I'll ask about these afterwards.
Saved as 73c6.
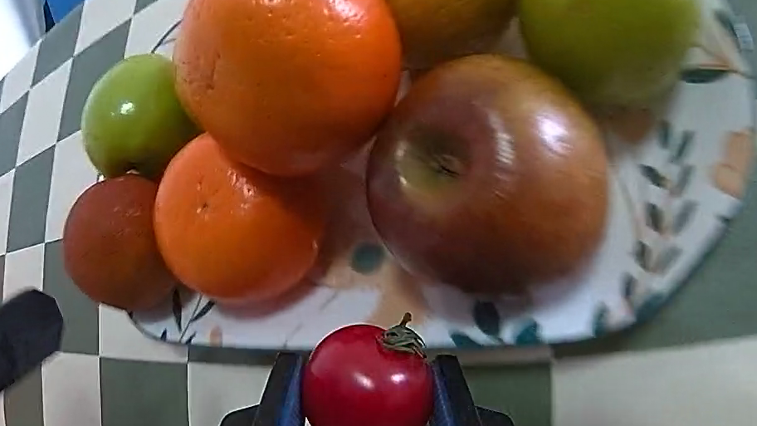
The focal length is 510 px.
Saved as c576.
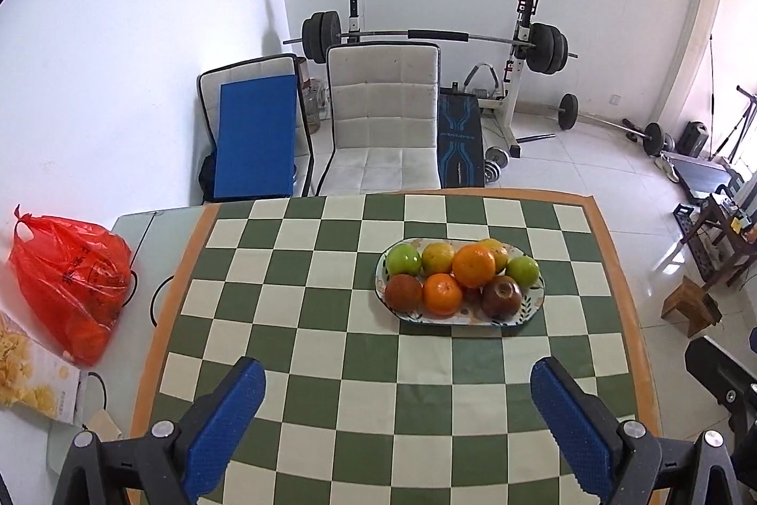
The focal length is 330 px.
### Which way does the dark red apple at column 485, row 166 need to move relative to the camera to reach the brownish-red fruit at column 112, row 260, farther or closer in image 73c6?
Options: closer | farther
farther

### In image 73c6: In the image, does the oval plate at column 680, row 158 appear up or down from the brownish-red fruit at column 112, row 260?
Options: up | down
up

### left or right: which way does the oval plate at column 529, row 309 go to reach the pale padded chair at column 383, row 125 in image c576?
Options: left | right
left

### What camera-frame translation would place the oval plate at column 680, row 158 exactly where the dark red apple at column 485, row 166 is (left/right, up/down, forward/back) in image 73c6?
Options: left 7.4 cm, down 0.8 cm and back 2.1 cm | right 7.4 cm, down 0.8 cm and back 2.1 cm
left 7.4 cm, down 0.8 cm and back 2.1 cm

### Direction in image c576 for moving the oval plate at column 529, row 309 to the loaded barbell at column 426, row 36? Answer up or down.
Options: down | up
up

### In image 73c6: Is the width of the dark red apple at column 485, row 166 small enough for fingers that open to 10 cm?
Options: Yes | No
Yes

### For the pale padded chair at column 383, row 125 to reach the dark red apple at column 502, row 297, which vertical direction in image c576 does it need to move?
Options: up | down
down

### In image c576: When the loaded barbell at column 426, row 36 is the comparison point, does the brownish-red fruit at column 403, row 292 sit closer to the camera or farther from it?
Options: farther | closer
closer

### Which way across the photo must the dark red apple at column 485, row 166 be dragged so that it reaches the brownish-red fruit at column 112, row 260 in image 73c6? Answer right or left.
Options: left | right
left

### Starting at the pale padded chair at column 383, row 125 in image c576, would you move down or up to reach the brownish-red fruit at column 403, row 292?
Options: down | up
down

